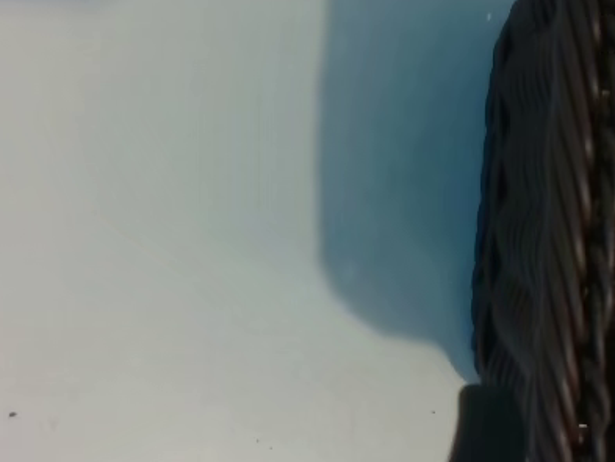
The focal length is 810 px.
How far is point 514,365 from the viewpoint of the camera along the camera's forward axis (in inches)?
9.47

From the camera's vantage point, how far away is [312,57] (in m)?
0.262

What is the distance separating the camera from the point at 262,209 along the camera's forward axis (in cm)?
26.0

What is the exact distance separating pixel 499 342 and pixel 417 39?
0.105m

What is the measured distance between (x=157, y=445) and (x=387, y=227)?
9.8cm

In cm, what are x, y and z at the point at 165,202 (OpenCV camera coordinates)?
(-4.3, -0.9, 25.2)

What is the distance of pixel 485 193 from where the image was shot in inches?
10.80

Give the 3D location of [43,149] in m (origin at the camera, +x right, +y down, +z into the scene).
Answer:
(-0.075, -0.024, 0.242)

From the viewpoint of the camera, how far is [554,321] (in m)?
0.179

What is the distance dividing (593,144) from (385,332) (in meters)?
0.121

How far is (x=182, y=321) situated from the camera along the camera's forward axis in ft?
0.840

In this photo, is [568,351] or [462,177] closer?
[568,351]

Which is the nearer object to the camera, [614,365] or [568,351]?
[568,351]

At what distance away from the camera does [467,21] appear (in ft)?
0.906

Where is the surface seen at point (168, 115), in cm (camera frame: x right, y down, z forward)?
(-4.2, -3.5, 25.0)

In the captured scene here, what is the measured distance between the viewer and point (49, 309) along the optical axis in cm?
24.5

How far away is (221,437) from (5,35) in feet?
0.444

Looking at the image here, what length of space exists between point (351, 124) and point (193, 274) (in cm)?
7.0

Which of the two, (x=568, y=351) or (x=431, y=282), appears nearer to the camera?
(x=568, y=351)

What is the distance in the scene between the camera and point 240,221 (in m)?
0.259
